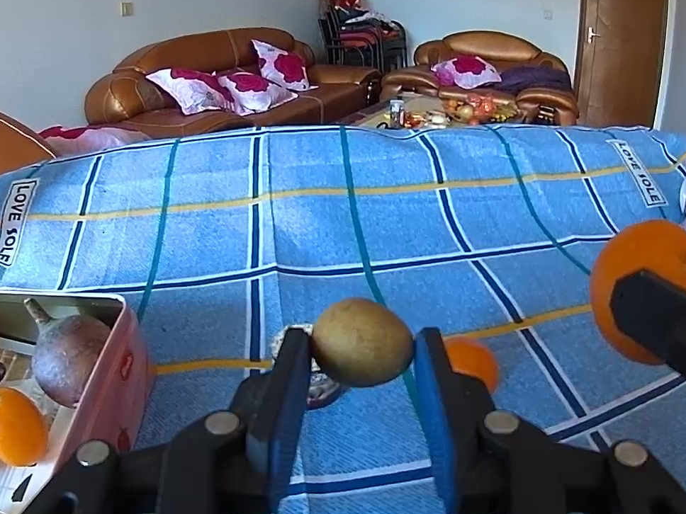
<question>I need the small orange fruit near 473,362 at the blue checked cloth near 302,243. Do I move it left or right in the picture?</question>
<answer>left</answer>
<question>Up or down in the image: which way must the kumquat move to reach the open metal tin near 105,313?</question>
<answer>up</answer>
<question>Could you check if the brownish-green round fruit near 362,342 is to the left or right of the open metal tin near 105,313 in this image?</question>
<answer>right</answer>
<question>Which way along the image's horizontal axis does the brownish-green round fruit near 362,342 need to go to meet the purple-brown fruit near 69,360? Reply with left or right.</question>
<answer>left</answer>
